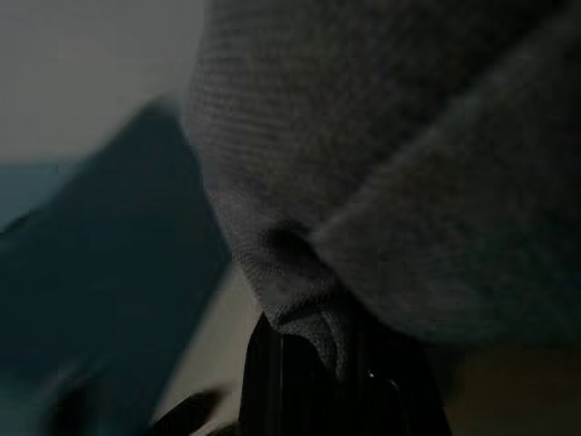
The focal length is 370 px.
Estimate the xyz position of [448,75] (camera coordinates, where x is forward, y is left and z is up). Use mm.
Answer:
(54, -24, 21)

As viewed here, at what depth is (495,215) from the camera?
0.185 ft

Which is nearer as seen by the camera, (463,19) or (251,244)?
(463,19)

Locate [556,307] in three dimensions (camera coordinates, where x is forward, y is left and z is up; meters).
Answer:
(0.061, -0.045, -0.015)

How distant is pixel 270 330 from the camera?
2.80 inches

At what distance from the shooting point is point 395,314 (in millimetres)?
68

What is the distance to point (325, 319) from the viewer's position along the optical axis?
67mm

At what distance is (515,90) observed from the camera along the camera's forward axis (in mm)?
52

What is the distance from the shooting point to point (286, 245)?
0.230 ft

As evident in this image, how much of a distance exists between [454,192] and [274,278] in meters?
0.036

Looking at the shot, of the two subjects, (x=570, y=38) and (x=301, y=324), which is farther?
(x=301, y=324)

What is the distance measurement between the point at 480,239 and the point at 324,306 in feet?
0.095

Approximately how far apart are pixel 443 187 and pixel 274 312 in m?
0.037

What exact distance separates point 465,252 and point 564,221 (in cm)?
1.4

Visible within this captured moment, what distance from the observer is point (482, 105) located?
0.053 m

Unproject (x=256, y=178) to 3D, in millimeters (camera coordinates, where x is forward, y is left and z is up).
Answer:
(63, 6, 6)

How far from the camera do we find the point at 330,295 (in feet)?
0.220

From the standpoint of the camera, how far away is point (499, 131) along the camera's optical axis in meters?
0.053

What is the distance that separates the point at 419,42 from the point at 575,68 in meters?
0.022

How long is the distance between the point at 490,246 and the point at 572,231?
1.1 cm
